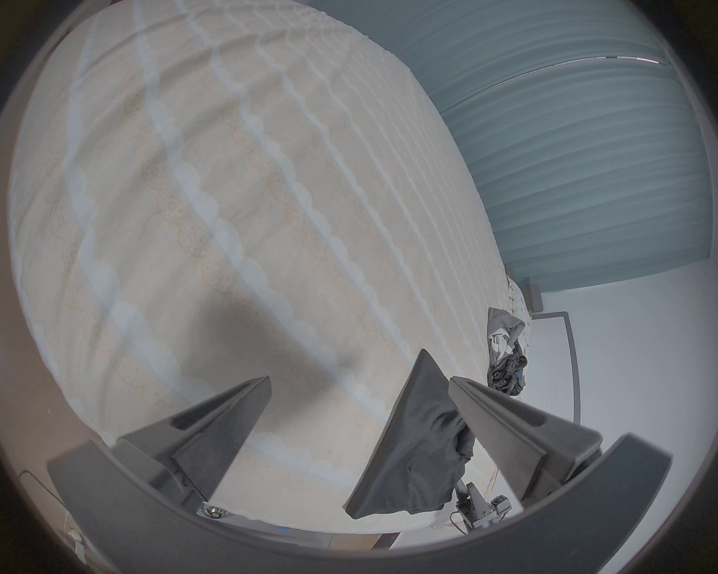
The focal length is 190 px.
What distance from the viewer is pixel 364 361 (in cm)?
17.6

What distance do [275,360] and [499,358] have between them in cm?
67.9

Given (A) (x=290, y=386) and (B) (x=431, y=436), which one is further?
(B) (x=431, y=436)

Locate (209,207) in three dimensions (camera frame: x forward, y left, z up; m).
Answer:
(0.102, 0.097, 0.052)

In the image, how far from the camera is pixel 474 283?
491 millimetres

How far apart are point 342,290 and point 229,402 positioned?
12.4 centimetres

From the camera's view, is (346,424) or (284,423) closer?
(284,423)

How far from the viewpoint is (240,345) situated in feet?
0.352

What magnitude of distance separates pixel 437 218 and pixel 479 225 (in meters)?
0.525

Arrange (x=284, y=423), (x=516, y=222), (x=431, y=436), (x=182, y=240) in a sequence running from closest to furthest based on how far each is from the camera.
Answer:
(x=182, y=240)
(x=284, y=423)
(x=431, y=436)
(x=516, y=222)

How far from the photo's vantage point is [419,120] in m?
0.459

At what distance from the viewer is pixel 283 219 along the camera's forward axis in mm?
140

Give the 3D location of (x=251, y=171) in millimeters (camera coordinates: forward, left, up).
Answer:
(124, 82, 89)

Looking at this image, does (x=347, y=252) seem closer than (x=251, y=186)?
No

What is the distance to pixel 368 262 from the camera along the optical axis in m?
0.201

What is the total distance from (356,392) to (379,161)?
29.3 centimetres

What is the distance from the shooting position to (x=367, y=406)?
17.0 centimetres

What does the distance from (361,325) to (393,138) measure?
338 mm

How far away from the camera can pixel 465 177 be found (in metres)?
0.777

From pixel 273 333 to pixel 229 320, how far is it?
3.1 centimetres

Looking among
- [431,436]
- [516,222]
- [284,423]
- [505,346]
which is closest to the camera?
[284,423]

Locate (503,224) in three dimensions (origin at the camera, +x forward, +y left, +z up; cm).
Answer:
(127.5, -115.6, 49.8)

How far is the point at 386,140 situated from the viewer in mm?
279
